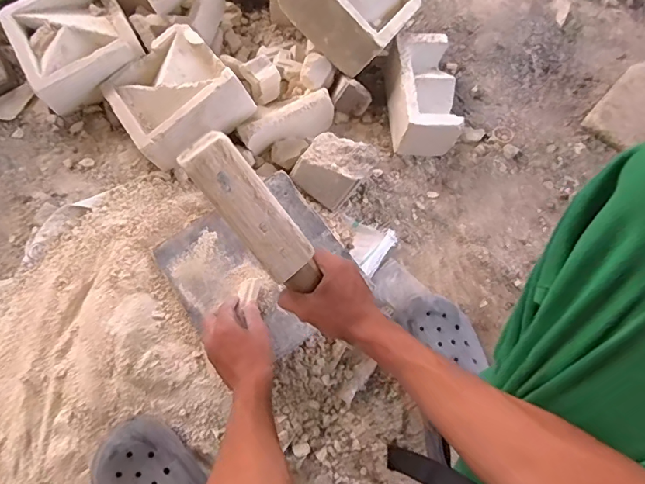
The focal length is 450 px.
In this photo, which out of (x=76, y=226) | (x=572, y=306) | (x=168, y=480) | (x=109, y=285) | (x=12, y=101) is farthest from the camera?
(x=12, y=101)

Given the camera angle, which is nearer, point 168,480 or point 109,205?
point 168,480

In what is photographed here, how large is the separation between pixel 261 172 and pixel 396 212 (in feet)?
0.807

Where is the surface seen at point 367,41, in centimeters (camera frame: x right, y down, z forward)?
(7.6, -34.1, 76.3)

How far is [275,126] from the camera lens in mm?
767

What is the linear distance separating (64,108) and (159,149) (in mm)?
233

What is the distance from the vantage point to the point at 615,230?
34.2 cm

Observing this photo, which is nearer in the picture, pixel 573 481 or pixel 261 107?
pixel 573 481

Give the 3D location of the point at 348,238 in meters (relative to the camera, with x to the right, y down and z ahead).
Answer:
(0.043, -0.007, 0.762)

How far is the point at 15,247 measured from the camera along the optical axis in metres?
0.719

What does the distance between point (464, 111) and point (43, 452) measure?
0.881 meters

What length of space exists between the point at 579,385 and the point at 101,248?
2.042 ft

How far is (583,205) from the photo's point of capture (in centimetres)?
38.1

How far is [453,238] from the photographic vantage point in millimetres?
791

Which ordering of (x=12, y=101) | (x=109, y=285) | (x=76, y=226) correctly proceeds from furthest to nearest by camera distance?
(x=12, y=101) > (x=76, y=226) > (x=109, y=285)

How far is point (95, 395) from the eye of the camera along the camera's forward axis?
1.922 ft

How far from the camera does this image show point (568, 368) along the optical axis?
1.220ft

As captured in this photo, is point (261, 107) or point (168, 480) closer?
point (168, 480)

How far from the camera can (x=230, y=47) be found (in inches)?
35.42

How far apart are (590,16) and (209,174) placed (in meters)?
1.060

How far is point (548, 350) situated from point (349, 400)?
354 millimetres

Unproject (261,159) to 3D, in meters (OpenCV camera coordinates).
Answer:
(-0.110, -0.148, 0.795)

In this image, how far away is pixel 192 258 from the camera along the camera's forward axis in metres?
0.664
